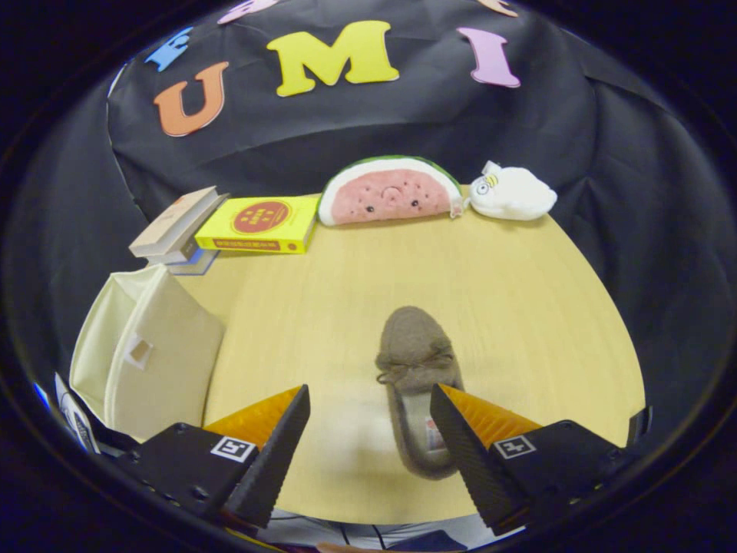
Query: How far from the camera would you say the small white plush @ [511, 192] is?
a: 8.3 inches
b: 16.1 inches
Result: b: 16.1 inches
Query: Between the shoe @ [416, 384] and the watermelon-slice plush @ [389, 193], how far is it?
a: 3.9 inches
b: 7.7 inches
c: 15.4 inches
Result: c: 15.4 inches
Query: What is the range offset of the wooden counter @ [493, 307] behind the shoe @ [416, 384]?
a: 3.1 inches
b: 5.6 inches
Result: b: 5.6 inches
Query: is the yellow book @ [260, 223] behind the point at [322, 438] depth-wise
a: Yes
b: No
Result: a: Yes
Query: Say whether the point at [236, 418] is located less than 5.4 inches from the camera that shot this.
a: Yes
b: No
Result: a: Yes
Query: Farther one, the point at [452, 241] or the point at [168, 309]?
a: the point at [452, 241]
b: the point at [168, 309]
Result: a: the point at [452, 241]
Query: Less than 20 inches from the camera: is that where the point at [316, 415] is?
a: No
b: Yes
Result: b: Yes
